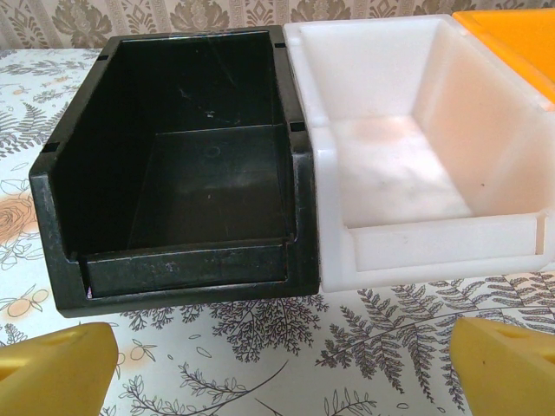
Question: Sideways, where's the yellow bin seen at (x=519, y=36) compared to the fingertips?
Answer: right by 173 mm

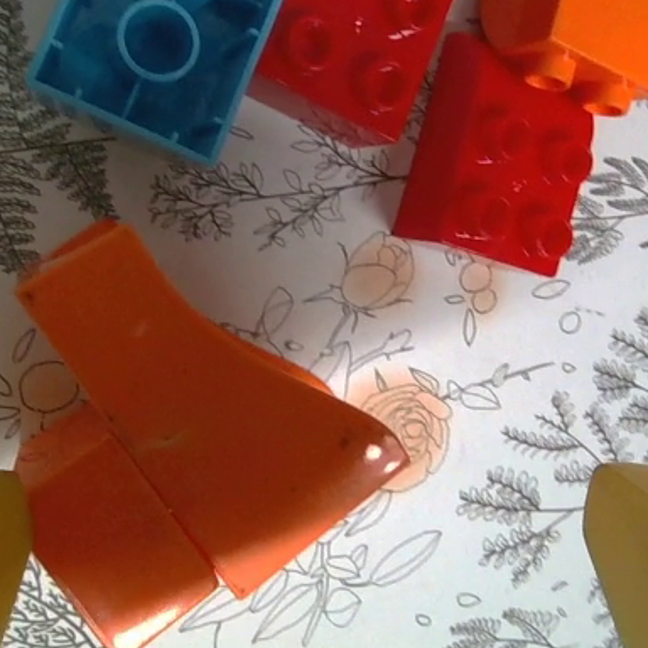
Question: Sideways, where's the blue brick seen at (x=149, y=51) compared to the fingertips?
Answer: left by 26 mm

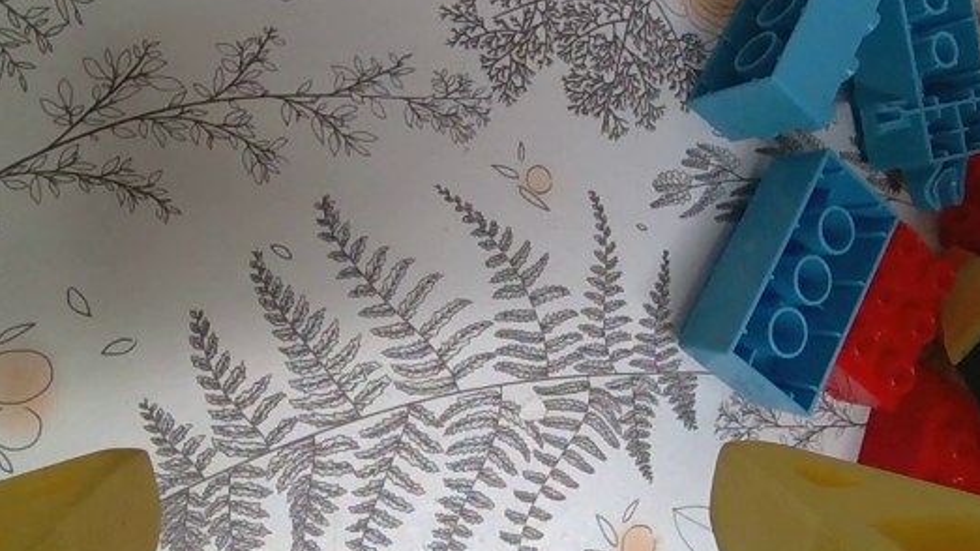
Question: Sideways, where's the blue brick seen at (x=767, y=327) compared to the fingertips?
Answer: right by 85 mm

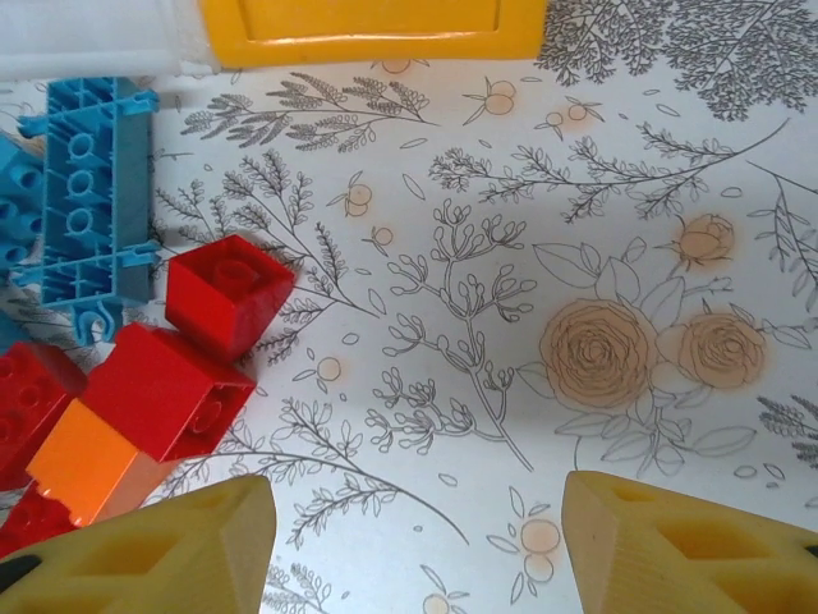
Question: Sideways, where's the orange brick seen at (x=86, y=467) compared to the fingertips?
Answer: left by 108 mm

